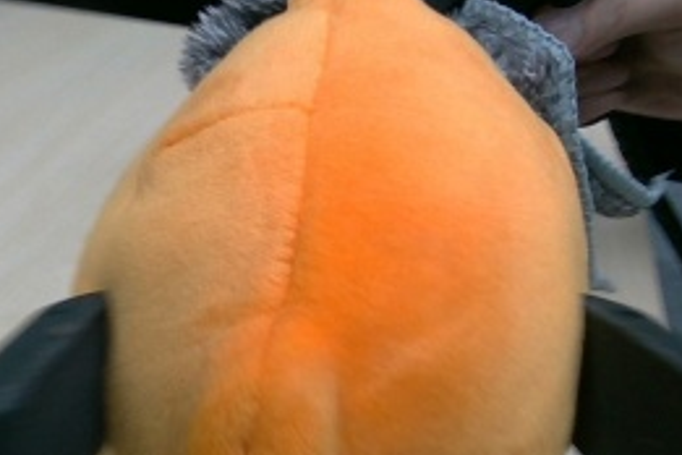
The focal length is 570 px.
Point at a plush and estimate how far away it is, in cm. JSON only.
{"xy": [343, 296], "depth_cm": 7.2}
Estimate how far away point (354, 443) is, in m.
0.069
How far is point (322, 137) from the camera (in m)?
0.078
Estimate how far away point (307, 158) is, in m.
0.077
